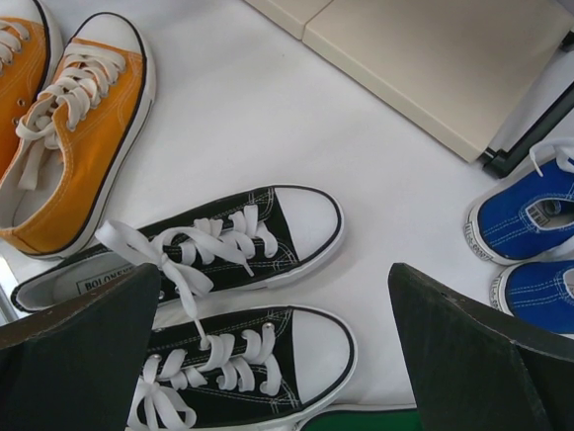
Are the camera and the point at column 189, row 339 separated by more than 400 mm? Write 1 for yes and 0 for no. Answer: 0
From this vantage point, how far off is the point at column 185, row 286? Give it in millimeters. Number only. Answer: 255
Find which of the point at column 78, row 307 and the point at column 540, row 202 lies farther from the camera. Answer: point at column 540, row 202
Estimate depth: the point at column 156, row 339. Give it in millimeters. Number only. Answer: 267
distance camera the point at column 5, row 17
Give it in millimeters. Number only. Answer: 353
